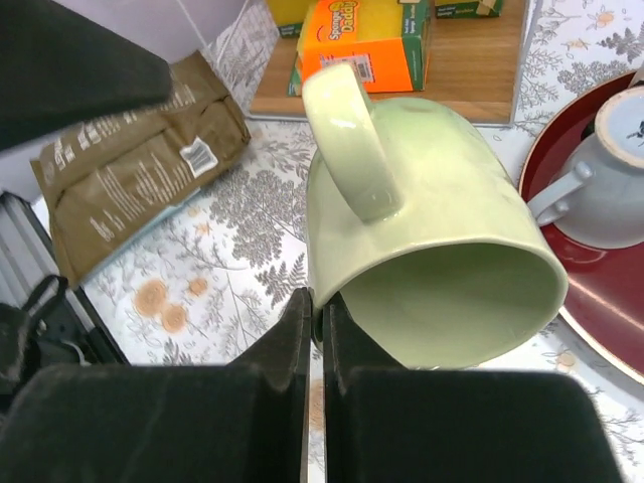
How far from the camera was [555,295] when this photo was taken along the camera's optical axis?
0.13m

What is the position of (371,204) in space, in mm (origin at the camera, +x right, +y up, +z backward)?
(13, 11, -107)

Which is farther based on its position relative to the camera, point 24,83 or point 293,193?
point 293,193

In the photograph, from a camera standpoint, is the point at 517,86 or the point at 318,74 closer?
the point at 318,74

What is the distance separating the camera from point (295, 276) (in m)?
0.38

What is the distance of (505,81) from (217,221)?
0.33 meters

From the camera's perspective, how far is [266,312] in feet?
1.24

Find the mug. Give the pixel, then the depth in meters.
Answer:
[422, 231], 0.108 meters

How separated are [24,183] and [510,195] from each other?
642 mm

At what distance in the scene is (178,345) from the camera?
387 mm

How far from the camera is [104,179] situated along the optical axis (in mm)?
434

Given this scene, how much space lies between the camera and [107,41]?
11.8 centimetres

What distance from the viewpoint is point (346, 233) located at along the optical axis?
121 millimetres

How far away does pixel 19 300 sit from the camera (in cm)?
47.2

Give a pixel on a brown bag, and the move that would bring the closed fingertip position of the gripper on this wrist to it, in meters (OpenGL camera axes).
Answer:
[121,151], offset (-0.222, 0.124, -0.287)

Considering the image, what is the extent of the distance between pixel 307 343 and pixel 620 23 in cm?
50.3

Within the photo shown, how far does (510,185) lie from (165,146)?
0.41 m

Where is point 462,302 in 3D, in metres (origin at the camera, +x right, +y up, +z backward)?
(0.061, -0.025, -0.172)
